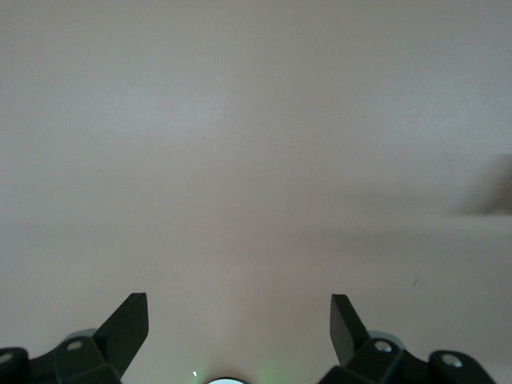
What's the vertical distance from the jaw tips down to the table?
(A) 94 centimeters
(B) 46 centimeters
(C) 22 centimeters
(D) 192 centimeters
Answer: B
